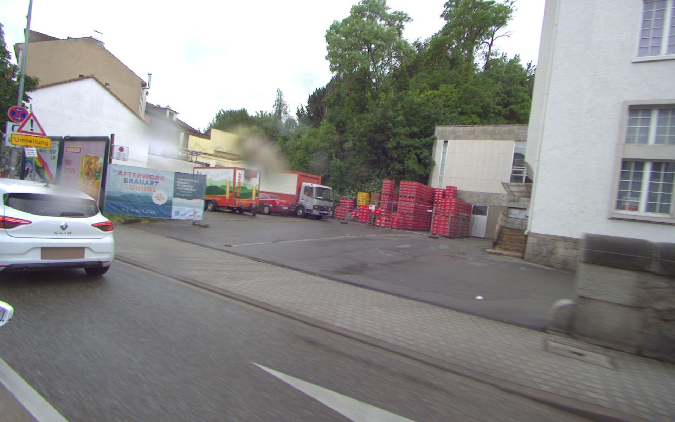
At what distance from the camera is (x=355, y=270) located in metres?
8.94

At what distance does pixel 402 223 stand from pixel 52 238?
87.6 ft

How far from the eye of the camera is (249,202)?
21.2 metres

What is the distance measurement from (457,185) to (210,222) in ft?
90.7

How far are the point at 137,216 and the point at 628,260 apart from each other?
14.4 m

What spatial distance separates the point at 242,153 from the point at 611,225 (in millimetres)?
53537

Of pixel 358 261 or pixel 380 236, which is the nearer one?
pixel 358 261

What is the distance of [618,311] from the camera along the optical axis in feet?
16.9

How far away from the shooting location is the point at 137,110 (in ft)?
131

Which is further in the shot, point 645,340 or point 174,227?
point 174,227

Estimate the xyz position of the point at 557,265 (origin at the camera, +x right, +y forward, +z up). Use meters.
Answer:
(8.39, 13.32, -1.66)

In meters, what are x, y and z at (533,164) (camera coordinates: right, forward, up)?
(10.55, 18.83, 2.94)

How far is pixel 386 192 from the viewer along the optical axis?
1368 inches

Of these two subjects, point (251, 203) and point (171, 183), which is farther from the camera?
point (251, 203)

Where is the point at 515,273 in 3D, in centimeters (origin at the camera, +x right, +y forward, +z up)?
(565, 1108, -164)

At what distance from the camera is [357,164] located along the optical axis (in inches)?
1502

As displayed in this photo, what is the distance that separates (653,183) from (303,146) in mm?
37174

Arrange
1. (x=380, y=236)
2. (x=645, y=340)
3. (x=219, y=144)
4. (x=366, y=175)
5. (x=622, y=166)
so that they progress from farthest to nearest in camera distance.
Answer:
1. (x=219, y=144)
2. (x=366, y=175)
3. (x=380, y=236)
4. (x=622, y=166)
5. (x=645, y=340)

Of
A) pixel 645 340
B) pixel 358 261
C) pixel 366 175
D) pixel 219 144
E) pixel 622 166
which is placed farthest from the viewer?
pixel 219 144

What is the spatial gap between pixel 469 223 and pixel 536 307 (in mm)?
29638

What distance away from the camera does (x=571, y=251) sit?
13.0 metres

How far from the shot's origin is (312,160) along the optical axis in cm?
4308

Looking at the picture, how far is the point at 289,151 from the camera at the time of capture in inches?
1886
